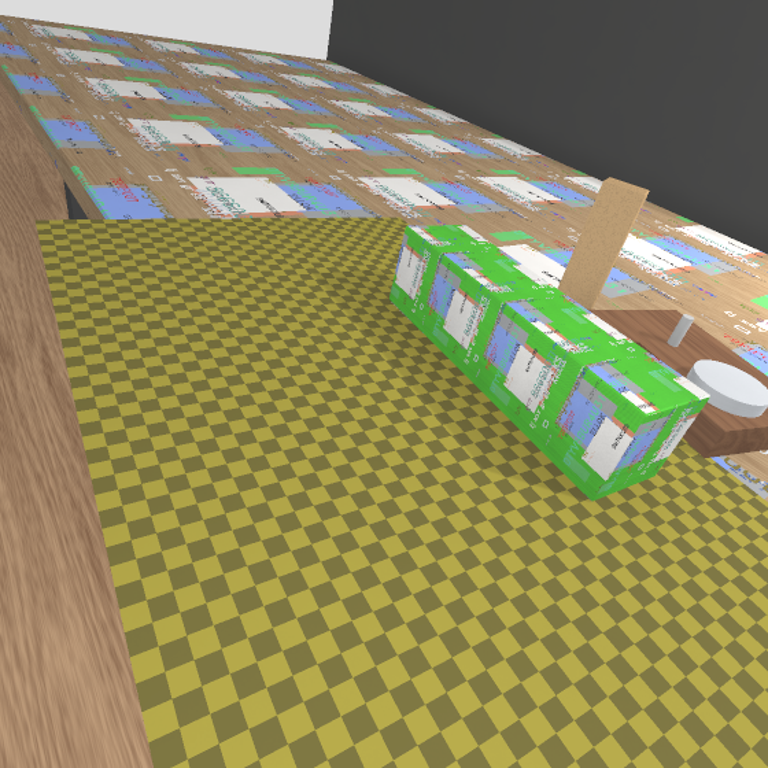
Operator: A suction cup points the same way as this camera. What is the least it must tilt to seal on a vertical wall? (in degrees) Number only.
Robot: 35
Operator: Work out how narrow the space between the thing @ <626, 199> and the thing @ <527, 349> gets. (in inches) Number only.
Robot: 2.9
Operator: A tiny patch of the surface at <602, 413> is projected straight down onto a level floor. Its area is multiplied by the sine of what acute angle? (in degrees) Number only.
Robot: 0
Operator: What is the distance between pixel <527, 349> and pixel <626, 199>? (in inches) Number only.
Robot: 6.3
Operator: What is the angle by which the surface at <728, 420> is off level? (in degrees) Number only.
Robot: 1
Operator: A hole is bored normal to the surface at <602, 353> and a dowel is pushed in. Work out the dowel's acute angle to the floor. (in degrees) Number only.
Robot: 90
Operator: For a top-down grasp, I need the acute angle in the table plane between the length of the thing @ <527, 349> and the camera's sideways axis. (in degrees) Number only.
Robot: 60
